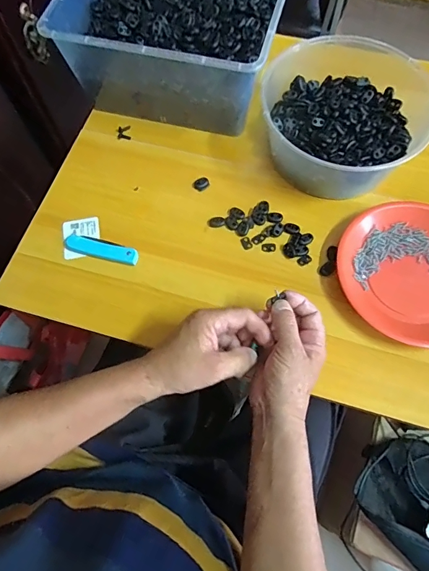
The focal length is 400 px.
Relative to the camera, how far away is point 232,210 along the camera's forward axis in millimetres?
557

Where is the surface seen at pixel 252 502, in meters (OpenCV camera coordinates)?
(0.037, 0.208, 0.384)

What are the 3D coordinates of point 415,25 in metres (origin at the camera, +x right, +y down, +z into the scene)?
(0.761, -0.988, 1.481)

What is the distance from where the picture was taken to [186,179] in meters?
0.58

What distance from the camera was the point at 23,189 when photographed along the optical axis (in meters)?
0.75

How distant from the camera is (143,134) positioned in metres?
0.62

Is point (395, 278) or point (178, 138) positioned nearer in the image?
point (395, 278)

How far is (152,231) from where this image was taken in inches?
21.70

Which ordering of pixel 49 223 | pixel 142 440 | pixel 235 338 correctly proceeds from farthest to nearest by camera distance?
1. pixel 49 223
2. pixel 142 440
3. pixel 235 338

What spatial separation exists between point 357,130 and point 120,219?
0.36m

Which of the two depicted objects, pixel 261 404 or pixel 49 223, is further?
pixel 49 223

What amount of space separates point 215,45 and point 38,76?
314 millimetres

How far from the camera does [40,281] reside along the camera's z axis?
0.52 meters

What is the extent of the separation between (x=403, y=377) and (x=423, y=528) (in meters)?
0.32

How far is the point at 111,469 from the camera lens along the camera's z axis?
465 millimetres

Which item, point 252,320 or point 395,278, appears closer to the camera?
point 252,320

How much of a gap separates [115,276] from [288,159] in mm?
289

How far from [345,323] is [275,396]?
0.550 feet

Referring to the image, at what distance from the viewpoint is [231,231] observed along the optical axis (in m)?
0.55

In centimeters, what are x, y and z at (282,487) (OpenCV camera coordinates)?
(6.3, 18.6, 36.9)

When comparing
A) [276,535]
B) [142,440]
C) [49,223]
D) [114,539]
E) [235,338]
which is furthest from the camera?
[49,223]

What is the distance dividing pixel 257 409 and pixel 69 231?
1.150 ft

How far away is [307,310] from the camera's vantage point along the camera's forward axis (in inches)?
17.17
